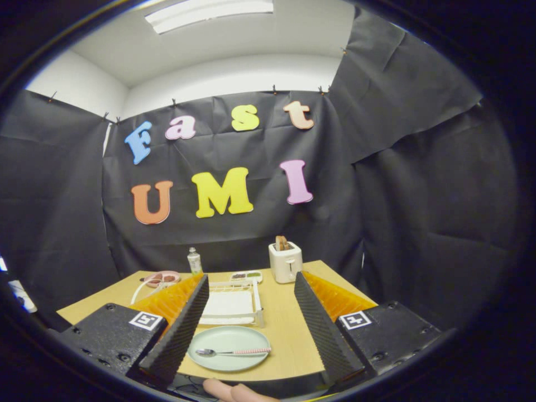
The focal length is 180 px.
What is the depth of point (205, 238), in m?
1.048
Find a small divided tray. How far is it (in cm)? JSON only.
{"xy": [247, 275], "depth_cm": 82.7}
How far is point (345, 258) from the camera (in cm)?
104.6
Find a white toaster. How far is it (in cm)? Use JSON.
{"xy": [285, 262], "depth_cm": 70.3}
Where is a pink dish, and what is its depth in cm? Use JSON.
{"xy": [162, 277], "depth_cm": 80.2}
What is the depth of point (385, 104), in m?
0.544
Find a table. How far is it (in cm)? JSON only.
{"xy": [291, 335], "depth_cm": 32.2}
